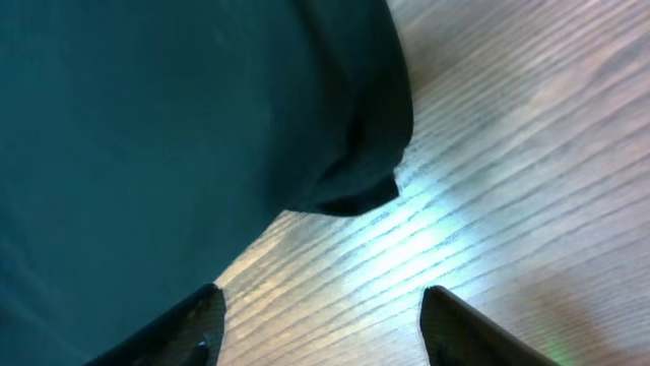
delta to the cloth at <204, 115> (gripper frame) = left by 5.2cm, then up by 3.8cm, then forward by 7.2cm
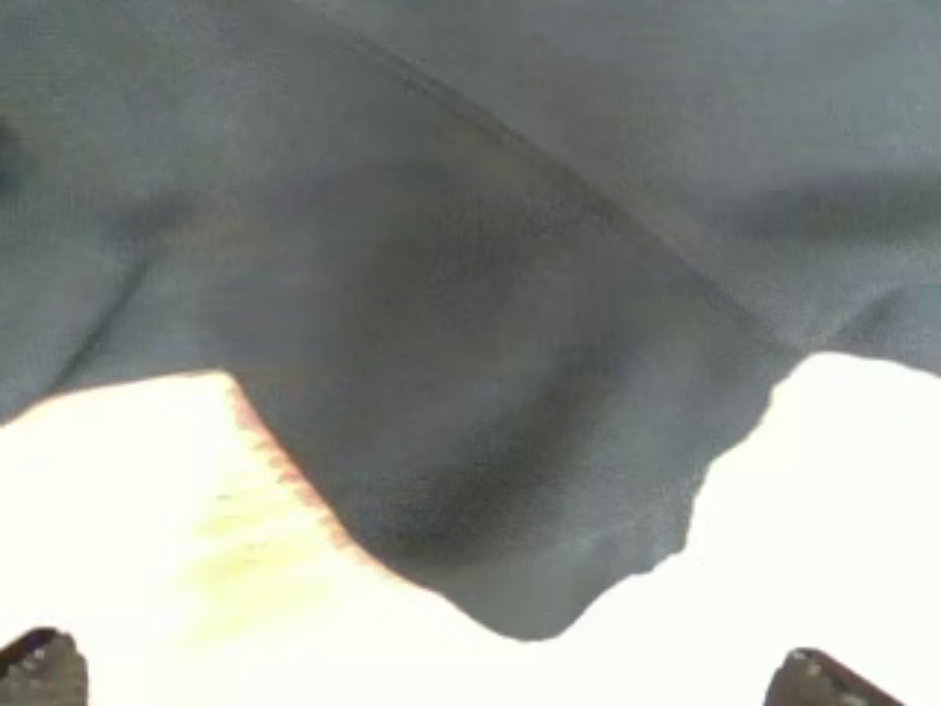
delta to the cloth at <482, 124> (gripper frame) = right by 1.1cm, then up by 2.8cm, then forward by 12.0cm
